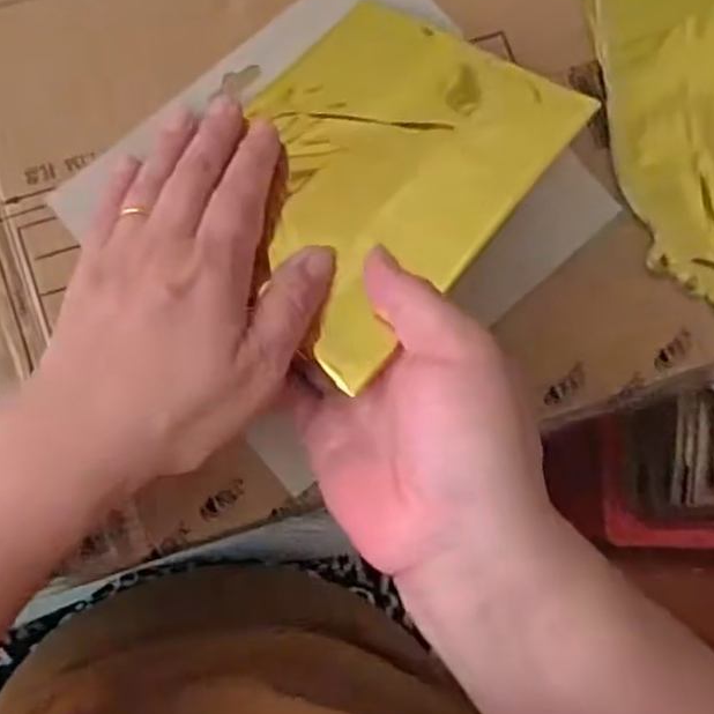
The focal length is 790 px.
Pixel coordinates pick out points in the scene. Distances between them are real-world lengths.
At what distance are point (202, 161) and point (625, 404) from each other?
21.0 cm

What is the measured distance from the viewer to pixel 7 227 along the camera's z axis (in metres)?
0.314

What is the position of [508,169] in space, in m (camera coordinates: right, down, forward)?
(0.053, -0.069, 0.301)

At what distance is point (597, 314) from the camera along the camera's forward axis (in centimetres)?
36.6

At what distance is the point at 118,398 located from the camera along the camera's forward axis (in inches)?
9.79

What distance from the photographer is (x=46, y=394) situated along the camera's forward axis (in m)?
0.251

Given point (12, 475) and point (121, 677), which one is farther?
point (121, 677)

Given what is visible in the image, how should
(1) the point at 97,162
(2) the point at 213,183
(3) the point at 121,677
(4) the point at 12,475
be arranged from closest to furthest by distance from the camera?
(4) the point at 12,475
(2) the point at 213,183
(1) the point at 97,162
(3) the point at 121,677

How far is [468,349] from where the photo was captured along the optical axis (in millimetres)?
258

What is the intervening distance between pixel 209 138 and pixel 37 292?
0.097 metres

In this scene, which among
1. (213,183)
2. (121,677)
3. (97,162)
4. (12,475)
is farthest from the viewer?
(121,677)

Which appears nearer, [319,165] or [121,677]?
[319,165]

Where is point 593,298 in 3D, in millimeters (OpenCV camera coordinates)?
(99, -26, 365)

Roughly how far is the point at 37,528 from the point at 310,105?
19.6 centimetres

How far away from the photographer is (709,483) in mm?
717

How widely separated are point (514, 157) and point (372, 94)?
6.4 centimetres

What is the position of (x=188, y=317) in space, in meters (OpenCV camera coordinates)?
(-0.057, -0.013, 0.260)

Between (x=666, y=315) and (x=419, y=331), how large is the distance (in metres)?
0.157

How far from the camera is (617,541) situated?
2.074 ft

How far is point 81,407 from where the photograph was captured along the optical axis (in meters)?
0.249

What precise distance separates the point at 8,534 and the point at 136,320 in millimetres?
81

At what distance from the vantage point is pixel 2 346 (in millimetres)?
309
